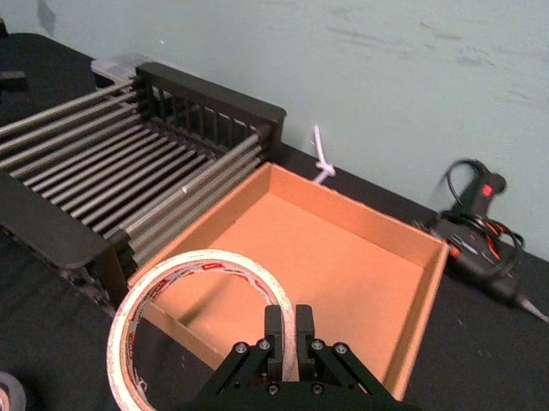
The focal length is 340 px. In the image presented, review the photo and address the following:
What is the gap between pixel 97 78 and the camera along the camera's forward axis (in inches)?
20.67

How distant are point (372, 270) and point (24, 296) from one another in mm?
306

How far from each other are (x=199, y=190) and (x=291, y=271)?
0.369ft

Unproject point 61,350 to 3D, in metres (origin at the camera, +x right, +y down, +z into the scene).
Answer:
(-0.158, 0.107, 0.248)

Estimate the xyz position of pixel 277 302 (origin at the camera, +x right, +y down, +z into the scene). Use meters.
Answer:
(0.001, 0.052, 0.181)

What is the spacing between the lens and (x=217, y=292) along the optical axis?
0.294 m

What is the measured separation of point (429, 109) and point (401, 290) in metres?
0.190

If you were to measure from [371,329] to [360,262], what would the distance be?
7.1 centimetres

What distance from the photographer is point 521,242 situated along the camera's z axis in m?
0.316

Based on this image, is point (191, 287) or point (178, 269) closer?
point (178, 269)

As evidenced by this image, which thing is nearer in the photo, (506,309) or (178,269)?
(178,269)

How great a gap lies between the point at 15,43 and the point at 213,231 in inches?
27.07

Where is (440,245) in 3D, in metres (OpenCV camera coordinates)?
(0.155, 0.038, 0.313)

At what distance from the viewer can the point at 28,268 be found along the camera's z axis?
0.298 meters

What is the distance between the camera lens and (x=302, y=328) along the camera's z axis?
0.160 m

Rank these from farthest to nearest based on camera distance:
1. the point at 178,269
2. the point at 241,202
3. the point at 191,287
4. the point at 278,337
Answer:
the point at 241,202
the point at 191,287
the point at 178,269
the point at 278,337

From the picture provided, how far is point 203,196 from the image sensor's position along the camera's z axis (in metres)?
0.300

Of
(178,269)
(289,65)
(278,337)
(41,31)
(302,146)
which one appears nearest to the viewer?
(278,337)

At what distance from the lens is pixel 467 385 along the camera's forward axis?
0.253 meters

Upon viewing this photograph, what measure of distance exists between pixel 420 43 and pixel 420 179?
0.149 m

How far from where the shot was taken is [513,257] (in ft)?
0.989

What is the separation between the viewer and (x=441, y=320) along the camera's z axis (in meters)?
0.293

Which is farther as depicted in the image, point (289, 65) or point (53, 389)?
point (289, 65)
